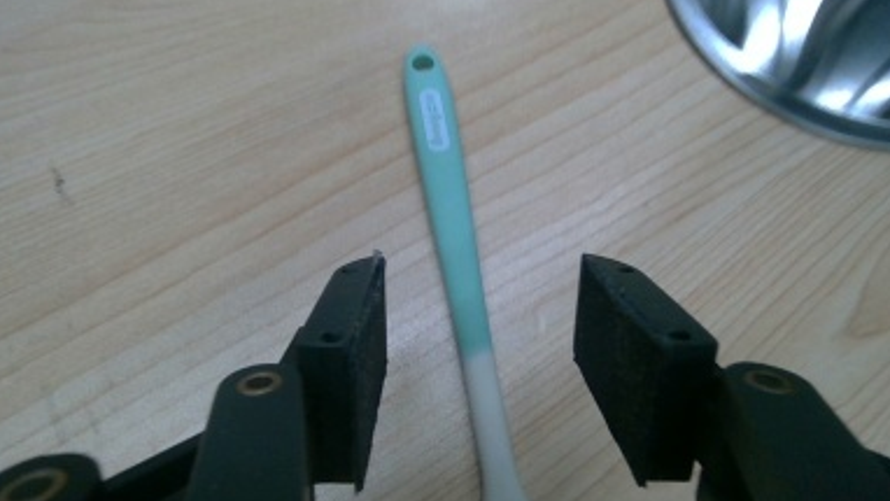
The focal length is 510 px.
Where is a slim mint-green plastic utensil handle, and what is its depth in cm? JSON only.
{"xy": [425, 80], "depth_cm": 17.0}
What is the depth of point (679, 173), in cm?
16.6
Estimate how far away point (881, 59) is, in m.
0.174
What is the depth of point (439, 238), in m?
0.153
